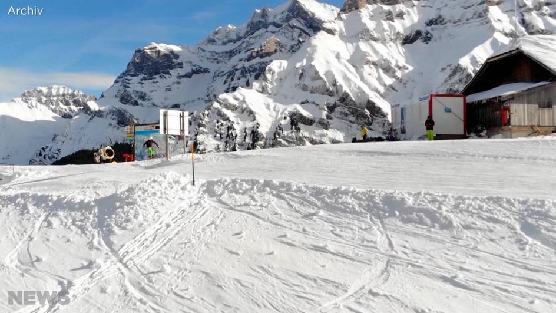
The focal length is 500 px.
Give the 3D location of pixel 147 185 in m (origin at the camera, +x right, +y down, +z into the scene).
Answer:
(-3.73, 0.83, 14.29)

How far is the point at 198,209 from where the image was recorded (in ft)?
41.9

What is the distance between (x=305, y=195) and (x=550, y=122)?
69.1 feet

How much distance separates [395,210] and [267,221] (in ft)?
9.40

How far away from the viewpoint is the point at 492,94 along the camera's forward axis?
2971cm

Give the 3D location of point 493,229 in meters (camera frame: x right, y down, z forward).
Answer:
(4.17, 1.40, 9.74)

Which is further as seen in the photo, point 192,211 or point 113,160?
point 113,160

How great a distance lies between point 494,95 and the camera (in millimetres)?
28454

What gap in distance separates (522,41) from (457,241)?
3169cm

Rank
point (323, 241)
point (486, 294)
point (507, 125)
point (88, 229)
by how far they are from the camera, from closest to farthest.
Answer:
point (486, 294), point (323, 241), point (88, 229), point (507, 125)

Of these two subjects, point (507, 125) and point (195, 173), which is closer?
point (195, 173)

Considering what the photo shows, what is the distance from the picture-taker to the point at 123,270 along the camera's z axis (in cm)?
969

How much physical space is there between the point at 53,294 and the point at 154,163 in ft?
46.2

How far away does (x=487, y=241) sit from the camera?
9.33 meters

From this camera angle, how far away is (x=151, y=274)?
371 inches

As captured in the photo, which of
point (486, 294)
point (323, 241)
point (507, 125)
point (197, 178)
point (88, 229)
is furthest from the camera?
point (507, 125)

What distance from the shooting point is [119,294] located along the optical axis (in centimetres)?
881

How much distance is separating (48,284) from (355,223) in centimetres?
630

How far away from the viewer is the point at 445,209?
422 inches

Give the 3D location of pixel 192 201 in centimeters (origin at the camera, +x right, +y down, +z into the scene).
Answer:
(-231, 121, 1348)

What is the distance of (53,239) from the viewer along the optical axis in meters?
12.0

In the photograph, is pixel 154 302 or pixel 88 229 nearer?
pixel 154 302

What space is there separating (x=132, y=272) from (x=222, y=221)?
2.69 metres
